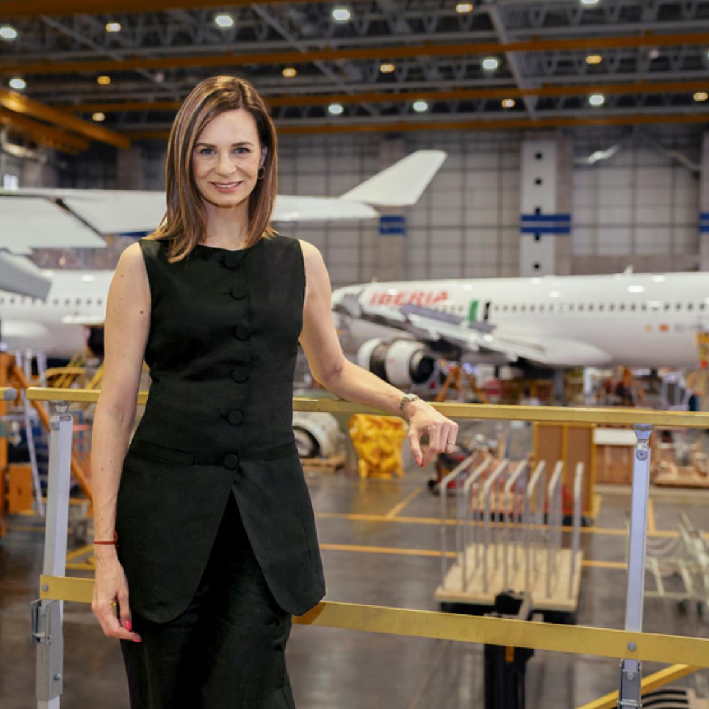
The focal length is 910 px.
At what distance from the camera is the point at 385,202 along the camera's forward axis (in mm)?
13776

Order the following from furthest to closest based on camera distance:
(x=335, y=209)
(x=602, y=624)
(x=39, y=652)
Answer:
1. (x=335, y=209)
2. (x=602, y=624)
3. (x=39, y=652)

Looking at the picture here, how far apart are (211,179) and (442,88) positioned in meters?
31.8

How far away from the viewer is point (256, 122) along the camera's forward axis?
7.21 ft

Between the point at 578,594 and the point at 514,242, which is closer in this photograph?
the point at 578,594

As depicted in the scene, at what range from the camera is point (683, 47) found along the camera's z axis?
91.8 feet

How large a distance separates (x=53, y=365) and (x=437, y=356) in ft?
43.9

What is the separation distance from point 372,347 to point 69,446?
17509mm

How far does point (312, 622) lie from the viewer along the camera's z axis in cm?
263

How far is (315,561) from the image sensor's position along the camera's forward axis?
2.26 metres

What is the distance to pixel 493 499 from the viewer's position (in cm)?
1103

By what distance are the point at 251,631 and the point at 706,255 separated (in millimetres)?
33372

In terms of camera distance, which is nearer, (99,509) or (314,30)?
(99,509)

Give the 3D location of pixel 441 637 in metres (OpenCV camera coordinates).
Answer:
(0.24, 0.79, 2.55)

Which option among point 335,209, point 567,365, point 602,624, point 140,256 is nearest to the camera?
point 140,256

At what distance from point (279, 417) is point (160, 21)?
2714 cm

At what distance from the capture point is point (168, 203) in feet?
7.15

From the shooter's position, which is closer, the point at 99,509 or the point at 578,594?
the point at 99,509

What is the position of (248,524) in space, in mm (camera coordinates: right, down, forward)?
(-247, 397, 2119)

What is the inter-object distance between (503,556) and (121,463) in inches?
267

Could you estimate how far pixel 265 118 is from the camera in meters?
2.22

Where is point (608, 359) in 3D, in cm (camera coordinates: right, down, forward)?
(623, 13, 2230)

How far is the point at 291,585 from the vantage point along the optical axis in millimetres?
2165
